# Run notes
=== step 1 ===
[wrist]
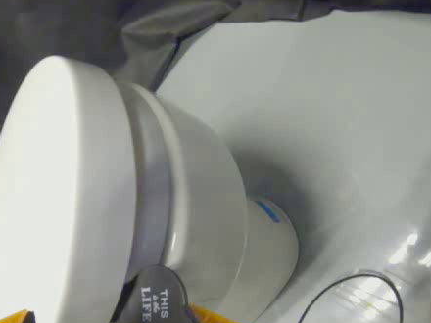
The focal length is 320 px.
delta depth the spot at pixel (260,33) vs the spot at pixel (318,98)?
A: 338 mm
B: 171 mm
B
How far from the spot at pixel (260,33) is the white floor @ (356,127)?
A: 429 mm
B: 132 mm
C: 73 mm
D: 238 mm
A
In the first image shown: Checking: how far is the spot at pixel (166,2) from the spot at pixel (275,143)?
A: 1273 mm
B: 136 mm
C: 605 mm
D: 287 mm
C
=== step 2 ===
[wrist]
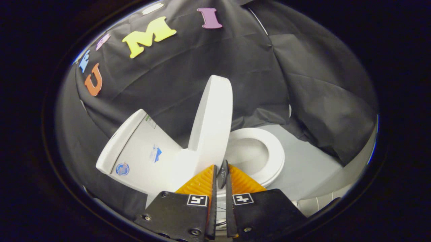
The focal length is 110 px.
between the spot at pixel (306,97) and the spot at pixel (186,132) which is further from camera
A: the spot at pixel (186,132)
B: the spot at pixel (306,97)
A
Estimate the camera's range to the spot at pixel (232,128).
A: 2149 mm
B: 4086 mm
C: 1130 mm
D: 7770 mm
C
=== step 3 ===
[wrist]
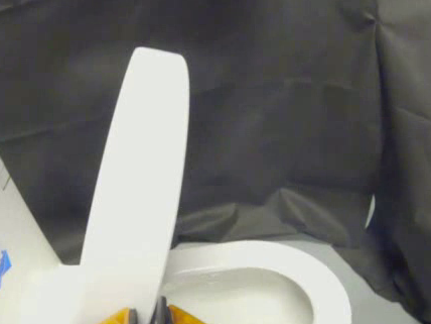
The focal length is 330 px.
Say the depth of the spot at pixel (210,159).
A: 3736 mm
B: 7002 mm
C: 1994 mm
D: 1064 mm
D
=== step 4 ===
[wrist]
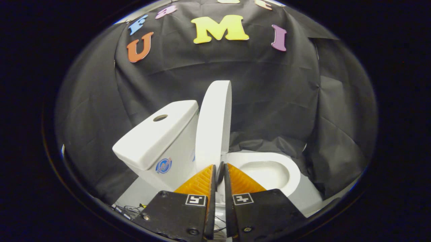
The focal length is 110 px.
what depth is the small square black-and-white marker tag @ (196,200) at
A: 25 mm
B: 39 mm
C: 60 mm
C
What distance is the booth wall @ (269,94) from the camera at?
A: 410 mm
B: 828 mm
B
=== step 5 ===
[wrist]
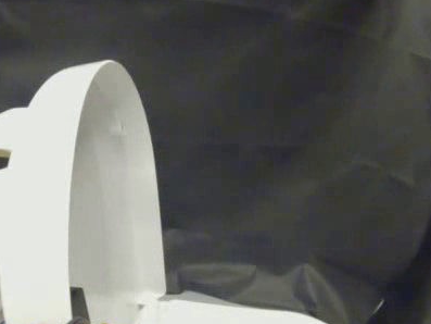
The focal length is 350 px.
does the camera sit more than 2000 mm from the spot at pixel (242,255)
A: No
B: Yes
A
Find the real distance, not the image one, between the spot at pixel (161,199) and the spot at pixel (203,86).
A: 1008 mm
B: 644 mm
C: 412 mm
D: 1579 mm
C
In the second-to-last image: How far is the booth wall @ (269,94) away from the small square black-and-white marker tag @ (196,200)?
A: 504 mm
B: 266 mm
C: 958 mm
C
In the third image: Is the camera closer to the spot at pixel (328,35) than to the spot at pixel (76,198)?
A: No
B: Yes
B
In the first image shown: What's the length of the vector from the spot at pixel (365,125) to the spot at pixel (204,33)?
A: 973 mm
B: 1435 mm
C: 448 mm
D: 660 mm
D
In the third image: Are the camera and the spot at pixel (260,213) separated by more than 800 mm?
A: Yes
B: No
A
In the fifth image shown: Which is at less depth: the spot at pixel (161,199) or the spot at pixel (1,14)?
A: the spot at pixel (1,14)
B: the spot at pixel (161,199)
A
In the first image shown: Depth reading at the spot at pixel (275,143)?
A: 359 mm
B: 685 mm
B
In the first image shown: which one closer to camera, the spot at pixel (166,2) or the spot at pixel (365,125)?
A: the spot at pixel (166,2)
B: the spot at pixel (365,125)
B
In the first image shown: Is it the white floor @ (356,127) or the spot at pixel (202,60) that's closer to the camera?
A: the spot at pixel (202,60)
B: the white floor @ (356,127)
B
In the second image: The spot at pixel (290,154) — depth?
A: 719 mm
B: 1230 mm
A
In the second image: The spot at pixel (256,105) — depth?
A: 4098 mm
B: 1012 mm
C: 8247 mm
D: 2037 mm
B
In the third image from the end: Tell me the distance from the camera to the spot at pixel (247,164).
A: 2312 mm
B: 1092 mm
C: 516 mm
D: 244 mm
B
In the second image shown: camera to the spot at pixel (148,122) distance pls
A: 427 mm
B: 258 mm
A
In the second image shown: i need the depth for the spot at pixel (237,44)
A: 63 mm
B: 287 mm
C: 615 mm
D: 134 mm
C
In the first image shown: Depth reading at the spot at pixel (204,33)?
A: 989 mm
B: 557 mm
A
